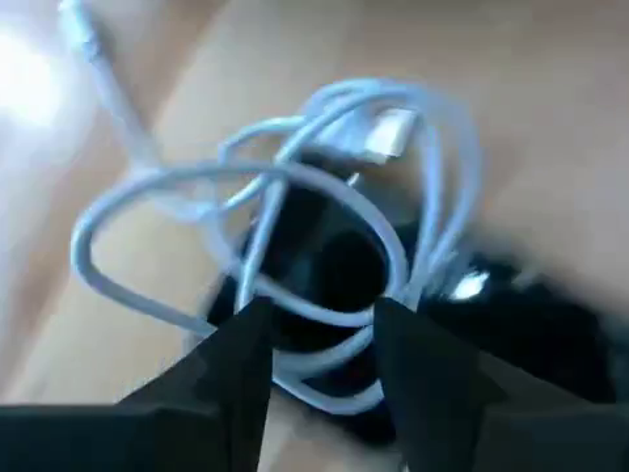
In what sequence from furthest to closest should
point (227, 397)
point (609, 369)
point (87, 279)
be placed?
point (87, 279) → point (609, 369) → point (227, 397)

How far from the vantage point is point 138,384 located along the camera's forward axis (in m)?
0.138

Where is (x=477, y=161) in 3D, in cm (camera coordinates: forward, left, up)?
(13.1, -4.9, 2.2)

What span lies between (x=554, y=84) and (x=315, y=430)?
0.126 m

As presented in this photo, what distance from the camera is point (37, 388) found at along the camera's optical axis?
14.1 centimetres

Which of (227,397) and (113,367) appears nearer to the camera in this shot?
(227,397)

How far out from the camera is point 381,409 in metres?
0.130

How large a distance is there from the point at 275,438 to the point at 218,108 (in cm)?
10.9

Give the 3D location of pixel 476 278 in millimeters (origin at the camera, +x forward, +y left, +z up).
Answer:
(128, -47, -13)

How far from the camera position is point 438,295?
0.129 meters

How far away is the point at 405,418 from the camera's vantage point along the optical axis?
0.084 metres

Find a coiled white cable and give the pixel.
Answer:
(253, 224)

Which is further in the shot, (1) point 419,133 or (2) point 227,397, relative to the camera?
(1) point 419,133

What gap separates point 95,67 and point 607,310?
18.2 centimetres

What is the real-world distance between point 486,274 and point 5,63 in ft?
0.613

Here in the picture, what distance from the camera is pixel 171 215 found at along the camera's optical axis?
0.142 metres

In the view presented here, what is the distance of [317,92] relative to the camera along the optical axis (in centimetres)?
13.8

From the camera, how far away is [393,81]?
13.5cm
